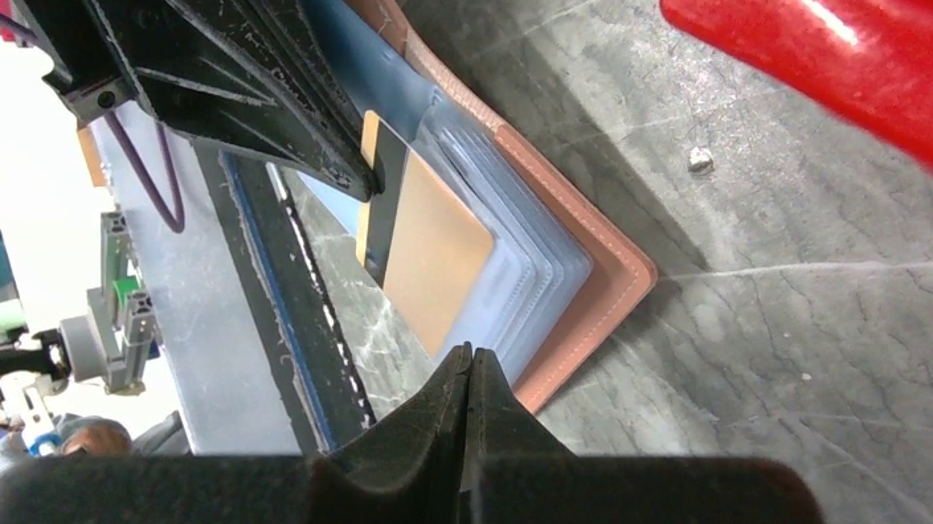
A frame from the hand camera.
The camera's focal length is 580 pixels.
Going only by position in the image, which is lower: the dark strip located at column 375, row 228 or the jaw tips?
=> The jaw tips.
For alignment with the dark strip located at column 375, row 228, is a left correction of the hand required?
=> Yes.
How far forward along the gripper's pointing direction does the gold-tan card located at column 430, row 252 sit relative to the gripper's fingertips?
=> Around 4.4 centimeters.
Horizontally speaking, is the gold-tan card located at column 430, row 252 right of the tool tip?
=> No.
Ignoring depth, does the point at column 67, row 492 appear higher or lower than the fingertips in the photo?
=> Lower.
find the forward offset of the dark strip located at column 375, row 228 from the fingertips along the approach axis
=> Around 6.6 centimeters.
